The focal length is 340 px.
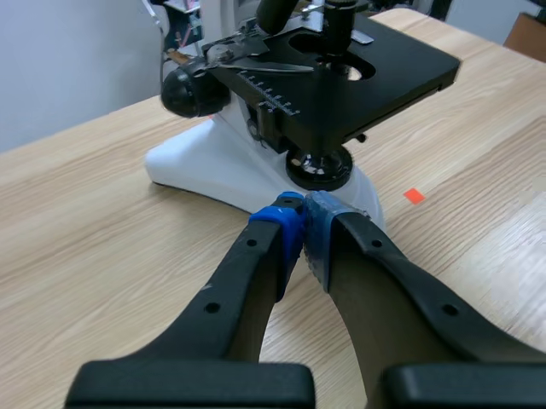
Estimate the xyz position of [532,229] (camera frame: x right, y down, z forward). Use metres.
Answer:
(0.282, 0.021, 0.365)

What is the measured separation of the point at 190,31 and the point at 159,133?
909mm

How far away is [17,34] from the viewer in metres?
1.018

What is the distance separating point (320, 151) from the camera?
197mm

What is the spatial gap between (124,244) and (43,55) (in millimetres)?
1088

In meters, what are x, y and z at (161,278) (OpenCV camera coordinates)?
(-0.115, 0.068, 0.338)

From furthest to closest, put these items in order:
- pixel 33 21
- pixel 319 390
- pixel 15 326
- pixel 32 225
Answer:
pixel 33 21
pixel 32 225
pixel 15 326
pixel 319 390

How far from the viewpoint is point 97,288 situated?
33.2 cm

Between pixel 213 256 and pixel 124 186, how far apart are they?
0.160 meters

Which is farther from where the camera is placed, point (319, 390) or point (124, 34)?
point (124, 34)

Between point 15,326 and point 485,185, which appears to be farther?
point 485,185

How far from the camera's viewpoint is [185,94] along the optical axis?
0.307 meters

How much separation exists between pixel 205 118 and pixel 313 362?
0.366m

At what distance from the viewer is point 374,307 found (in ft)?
0.241

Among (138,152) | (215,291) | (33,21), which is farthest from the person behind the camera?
(33,21)

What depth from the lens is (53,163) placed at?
44.8 centimetres

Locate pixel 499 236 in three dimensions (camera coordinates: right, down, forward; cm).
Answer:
(24.2, 2.8, 36.0)

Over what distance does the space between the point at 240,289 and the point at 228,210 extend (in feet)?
1.082

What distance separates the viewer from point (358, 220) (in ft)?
0.289

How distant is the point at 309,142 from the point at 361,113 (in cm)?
3.6

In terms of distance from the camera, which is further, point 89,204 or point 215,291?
point 89,204

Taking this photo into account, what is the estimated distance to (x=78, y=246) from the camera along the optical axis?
1.195 ft

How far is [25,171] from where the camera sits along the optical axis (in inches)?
17.27
